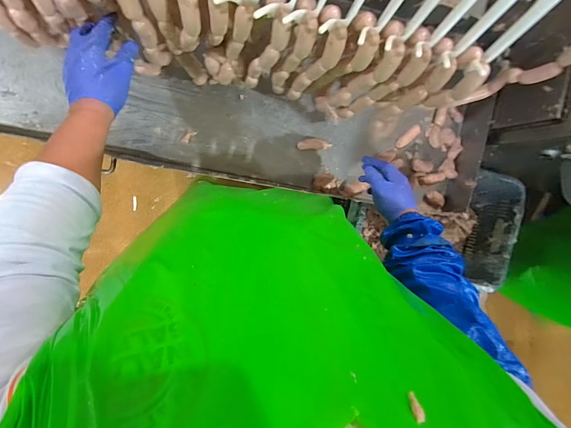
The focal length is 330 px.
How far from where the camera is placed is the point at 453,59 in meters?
0.446

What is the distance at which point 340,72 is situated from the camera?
1.636ft

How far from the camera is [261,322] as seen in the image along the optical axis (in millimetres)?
214

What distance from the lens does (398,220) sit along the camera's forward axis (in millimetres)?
556

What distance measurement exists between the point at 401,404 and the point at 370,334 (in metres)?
0.046

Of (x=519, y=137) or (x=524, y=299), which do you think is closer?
(x=519, y=137)

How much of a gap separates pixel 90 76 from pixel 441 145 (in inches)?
29.15

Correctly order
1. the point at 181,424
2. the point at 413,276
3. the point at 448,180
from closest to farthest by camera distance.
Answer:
1. the point at 181,424
2. the point at 413,276
3. the point at 448,180

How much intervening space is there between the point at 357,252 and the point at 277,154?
43.7 cm

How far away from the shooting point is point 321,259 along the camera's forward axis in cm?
27.6

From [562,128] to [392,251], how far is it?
39.3 centimetres

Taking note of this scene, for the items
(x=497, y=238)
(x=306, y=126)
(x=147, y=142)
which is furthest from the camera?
(x=497, y=238)

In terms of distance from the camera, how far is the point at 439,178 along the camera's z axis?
799 mm

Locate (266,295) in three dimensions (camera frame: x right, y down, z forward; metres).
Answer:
(-0.014, 0.058, 0.234)

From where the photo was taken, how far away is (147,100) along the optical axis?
0.626 metres

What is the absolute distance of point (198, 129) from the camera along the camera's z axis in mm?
657

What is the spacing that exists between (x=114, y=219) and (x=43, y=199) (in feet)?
3.227

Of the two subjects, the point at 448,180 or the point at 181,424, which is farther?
the point at 448,180

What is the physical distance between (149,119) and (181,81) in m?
0.103

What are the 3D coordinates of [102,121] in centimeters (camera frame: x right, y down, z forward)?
(-23.8, -12.1, 40.6)

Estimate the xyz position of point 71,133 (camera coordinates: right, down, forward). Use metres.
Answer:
(-0.262, -0.098, 0.379)

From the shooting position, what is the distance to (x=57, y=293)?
0.868ft

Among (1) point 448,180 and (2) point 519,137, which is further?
(1) point 448,180
